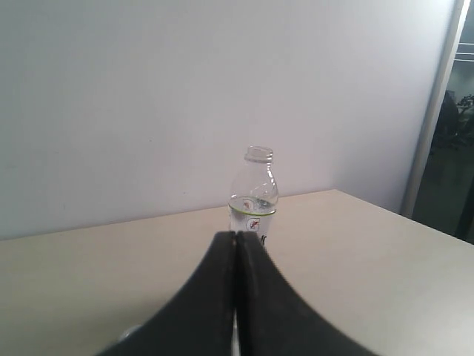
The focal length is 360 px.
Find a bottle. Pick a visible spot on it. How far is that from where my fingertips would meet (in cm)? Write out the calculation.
Where the fingertips would meet: at (240, 258), depth ≈ 12.0 cm
Bottle: at (254, 190), depth ≈ 50.3 cm
Forward = object depth − fingertip depth = 50.3 − 12.0 = 38.3 cm
Right of the fingertips ≈ 2.5 cm
Down from the fingertips ≈ 0.9 cm
Straight-line distance = √(forward² + right² + down²) = √(38.3² + 2.5² + 0.9²) = 38.4 cm
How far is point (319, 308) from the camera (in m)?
0.502
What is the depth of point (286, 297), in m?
0.079
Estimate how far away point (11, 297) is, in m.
0.471
